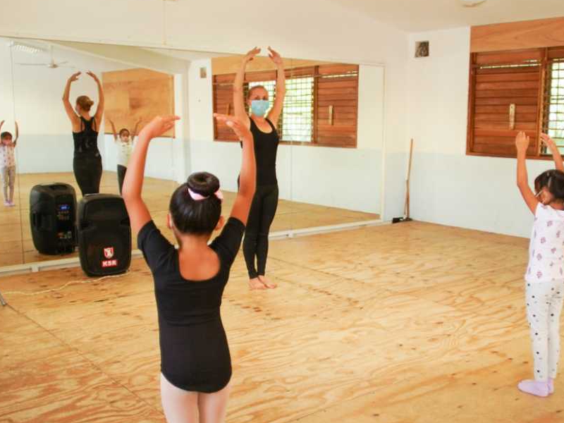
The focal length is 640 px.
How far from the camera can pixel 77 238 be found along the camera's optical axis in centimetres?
655

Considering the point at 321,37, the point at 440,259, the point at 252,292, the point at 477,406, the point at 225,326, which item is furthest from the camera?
the point at 321,37

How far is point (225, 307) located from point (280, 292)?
2.09 feet

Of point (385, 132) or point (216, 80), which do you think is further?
point (385, 132)

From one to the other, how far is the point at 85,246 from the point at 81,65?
6.00 ft

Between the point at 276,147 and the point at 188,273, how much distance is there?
360 centimetres

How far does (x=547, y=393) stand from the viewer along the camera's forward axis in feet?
10.9

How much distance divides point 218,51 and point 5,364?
446 cm

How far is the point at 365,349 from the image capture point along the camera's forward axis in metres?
4.15

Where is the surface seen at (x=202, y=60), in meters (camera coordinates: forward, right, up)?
(7.37, -0.86, 1.68)

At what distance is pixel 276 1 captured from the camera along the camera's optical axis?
7874 millimetres

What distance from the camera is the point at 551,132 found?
7.90 m

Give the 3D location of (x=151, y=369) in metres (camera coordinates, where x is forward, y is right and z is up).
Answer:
(3.87, -0.76, -0.93)

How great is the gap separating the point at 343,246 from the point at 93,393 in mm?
4579

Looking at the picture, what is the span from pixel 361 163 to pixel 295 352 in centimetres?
551

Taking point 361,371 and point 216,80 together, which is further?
point 216,80

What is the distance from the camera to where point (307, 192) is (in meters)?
8.83

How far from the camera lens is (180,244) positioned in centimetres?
212

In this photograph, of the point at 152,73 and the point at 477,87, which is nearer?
the point at 152,73

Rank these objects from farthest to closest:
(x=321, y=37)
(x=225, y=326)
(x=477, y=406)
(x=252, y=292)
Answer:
1. (x=321, y=37)
2. (x=252, y=292)
3. (x=225, y=326)
4. (x=477, y=406)

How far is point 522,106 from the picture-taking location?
26.4 ft

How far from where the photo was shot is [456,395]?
11.2 ft

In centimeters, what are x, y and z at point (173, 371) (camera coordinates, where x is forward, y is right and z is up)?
(208, -34, -51)
